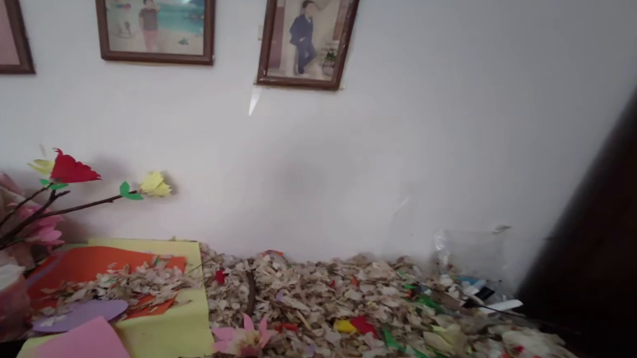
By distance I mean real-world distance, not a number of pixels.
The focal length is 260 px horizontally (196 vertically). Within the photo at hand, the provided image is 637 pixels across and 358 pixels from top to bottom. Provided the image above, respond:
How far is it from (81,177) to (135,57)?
12.04 inches

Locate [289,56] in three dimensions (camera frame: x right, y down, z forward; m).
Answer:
(-0.058, -0.284, 0.497)

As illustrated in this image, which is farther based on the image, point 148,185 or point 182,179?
point 182,179

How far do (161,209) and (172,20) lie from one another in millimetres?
466

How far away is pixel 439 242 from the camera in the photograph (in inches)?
26.52

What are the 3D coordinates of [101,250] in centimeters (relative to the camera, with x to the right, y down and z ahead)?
(-48.0, 21.1, 46.2)

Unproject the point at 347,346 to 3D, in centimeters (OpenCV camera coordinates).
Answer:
(4.6, 35.2, 40.7)

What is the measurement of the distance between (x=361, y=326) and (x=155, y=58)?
2.363ft

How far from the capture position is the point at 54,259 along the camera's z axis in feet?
1.317

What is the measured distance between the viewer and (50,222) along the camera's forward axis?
369mm

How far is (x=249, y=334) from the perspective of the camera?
1.120ft

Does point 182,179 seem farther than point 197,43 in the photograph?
Yes

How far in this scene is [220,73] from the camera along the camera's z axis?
48.7 centimetres

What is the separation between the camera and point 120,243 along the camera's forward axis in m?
0.485

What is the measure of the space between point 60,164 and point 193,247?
0.336m

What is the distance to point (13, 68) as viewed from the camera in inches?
14.23

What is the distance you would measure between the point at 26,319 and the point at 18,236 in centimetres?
19.1

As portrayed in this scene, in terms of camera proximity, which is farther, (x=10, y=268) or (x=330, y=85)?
(x=330, y=85)

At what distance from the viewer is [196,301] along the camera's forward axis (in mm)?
392

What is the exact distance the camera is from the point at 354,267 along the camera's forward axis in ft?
2.119

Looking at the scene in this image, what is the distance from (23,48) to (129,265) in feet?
1.856
